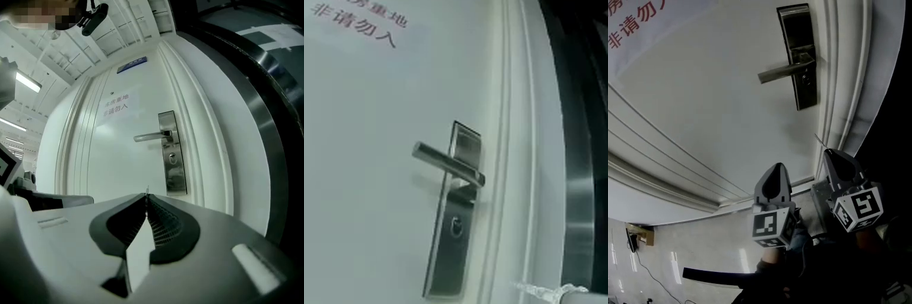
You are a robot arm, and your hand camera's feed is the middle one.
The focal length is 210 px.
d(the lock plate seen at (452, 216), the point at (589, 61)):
829 millimetres.
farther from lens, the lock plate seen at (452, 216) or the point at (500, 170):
The point at (500, 170).
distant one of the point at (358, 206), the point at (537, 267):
The point at (537, 267).
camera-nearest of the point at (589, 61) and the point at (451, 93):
The point at (451, 93).
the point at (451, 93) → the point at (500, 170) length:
193 millimetres.
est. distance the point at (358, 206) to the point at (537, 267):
375 millimetres.
